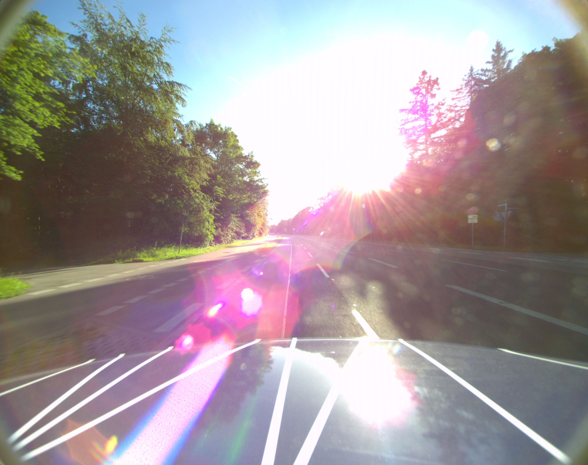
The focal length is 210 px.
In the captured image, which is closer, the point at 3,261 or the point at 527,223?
the point at 3,261

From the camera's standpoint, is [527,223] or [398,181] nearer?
[527,223]

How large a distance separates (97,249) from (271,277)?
14.9 m

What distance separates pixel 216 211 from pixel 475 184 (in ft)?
84.9

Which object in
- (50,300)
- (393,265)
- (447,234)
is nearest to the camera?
(50,300)

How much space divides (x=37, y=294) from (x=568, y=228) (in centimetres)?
2960

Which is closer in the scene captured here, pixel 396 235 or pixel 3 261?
pixel 3 261

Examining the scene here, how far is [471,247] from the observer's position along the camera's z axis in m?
17.6

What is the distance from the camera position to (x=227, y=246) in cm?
2307

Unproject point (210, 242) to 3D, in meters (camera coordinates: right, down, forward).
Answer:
(-9.57, 0.86, 23.34)

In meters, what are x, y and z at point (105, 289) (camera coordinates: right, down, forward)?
(-5.88, 1.69, 6.41)

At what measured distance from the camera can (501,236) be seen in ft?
57.3

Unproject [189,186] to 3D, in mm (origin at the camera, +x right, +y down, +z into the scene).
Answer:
(-10429, -4810, 20450)

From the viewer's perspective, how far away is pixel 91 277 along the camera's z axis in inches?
323

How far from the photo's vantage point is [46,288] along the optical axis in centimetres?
662

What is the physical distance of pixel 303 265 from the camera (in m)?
10.3

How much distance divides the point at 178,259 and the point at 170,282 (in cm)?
650

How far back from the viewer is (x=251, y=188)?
3883 centimetres

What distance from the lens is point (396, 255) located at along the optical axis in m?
13.2

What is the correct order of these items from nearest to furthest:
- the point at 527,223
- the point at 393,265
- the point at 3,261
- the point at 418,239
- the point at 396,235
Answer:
the point at 393,265 → the point at 3,261 → the point at 527,223 → the point at 418,239 → the point at 396,235

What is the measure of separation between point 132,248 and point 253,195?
26.2 metres

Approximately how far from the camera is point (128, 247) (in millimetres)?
14497

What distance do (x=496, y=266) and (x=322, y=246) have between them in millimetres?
14495
